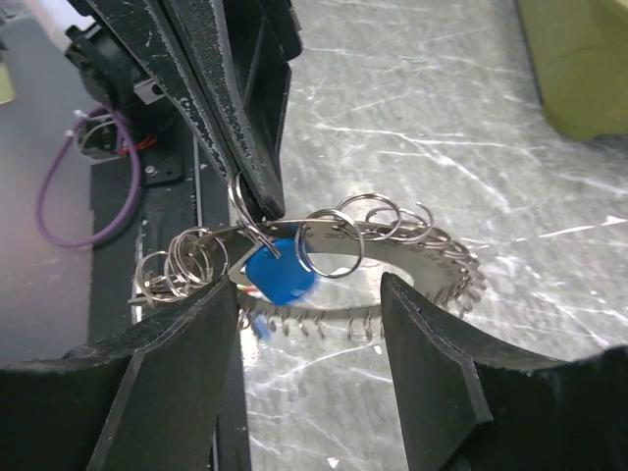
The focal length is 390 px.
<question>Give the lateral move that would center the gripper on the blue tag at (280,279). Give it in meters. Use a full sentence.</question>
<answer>Measured left/right from the fingertips, the blue tag at (280,279) sits 0.009 m left.</answer>
